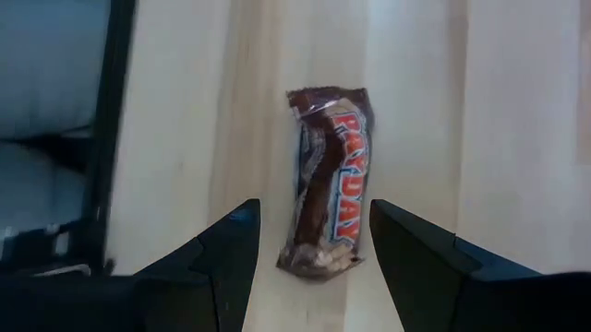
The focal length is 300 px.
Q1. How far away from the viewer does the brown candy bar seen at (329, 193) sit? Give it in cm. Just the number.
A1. 11.0

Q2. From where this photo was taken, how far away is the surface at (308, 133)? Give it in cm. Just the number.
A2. 12.0

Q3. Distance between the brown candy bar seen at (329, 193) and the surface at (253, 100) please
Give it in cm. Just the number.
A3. 6.7

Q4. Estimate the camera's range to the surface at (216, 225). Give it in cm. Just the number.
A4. 8.0

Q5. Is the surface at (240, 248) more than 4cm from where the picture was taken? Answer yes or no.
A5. yes

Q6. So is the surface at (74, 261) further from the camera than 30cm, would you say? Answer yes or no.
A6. no

